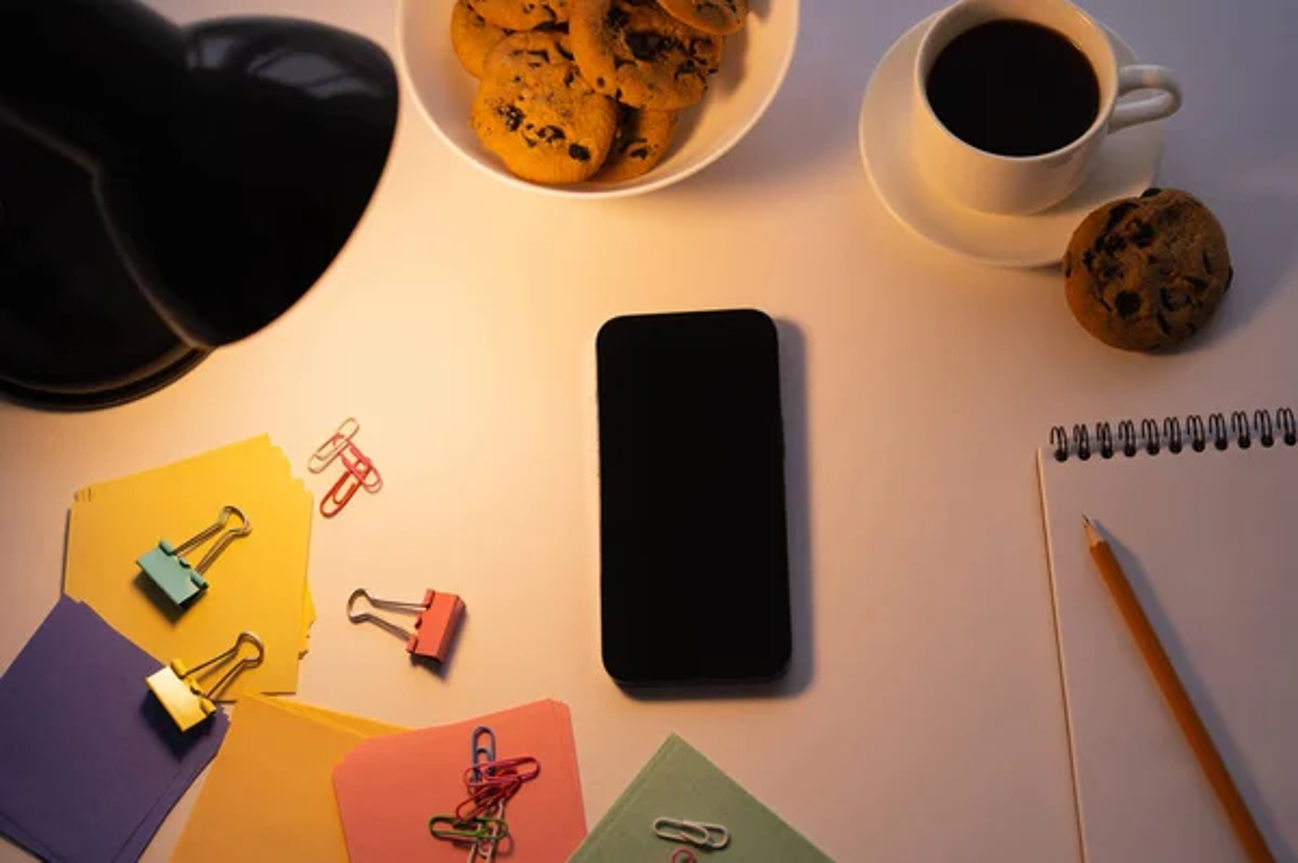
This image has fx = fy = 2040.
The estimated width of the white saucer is 113 millimeters.
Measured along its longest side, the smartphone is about 144 millimeters.
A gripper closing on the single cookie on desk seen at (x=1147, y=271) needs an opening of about 65 millimeters.
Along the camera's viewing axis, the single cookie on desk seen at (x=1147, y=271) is 772 millimeters out.
